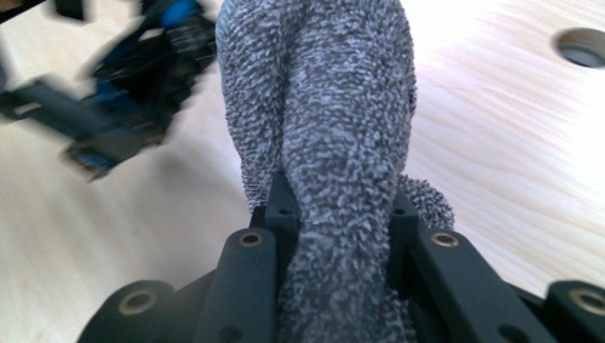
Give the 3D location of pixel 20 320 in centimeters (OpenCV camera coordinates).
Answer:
(-18.6, 9.9, 20.5)

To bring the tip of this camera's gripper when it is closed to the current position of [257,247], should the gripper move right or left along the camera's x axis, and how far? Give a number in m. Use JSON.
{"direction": "left", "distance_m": 0.019}

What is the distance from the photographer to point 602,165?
205 mm

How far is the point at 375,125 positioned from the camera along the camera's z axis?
7.8cm

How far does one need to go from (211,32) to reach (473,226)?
0.188 metres

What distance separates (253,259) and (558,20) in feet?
1.163

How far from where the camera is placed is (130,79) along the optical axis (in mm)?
137

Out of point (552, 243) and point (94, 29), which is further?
point (94, 29)

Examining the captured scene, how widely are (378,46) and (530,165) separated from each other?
18.9cm

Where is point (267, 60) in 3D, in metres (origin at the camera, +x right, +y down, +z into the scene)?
(-0.010, -0.031, 0.088)

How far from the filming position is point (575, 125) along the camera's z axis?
0.222 meters

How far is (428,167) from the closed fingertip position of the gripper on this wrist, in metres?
0.136

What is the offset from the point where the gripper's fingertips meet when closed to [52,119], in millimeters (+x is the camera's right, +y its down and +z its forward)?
(-101, -26, 1)

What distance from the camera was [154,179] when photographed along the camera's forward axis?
24.8cm

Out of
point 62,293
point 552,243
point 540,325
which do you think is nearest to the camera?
point 540,325

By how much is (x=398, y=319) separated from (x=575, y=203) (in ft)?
0.639

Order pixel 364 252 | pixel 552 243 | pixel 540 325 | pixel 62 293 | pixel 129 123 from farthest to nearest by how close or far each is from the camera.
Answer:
pixel 62 293 > pixel 552 243 > pixel 129 123 > pixel 364 252 > pixel 540 325

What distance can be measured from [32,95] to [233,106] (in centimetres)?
7.5

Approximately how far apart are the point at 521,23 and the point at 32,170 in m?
0.458

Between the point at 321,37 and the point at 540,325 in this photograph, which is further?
the point at 321,37

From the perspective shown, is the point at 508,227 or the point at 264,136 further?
the point at 508,227

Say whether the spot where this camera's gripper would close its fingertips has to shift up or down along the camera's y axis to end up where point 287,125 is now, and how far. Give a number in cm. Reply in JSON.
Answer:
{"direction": "up", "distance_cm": 1.9}

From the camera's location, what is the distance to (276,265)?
6.4 cm

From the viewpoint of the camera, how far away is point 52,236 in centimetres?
23.4

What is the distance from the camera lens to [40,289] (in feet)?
0.702

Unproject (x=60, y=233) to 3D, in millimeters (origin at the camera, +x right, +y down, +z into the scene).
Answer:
(-184, 48, 234)

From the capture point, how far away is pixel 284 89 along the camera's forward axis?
0.300 feet
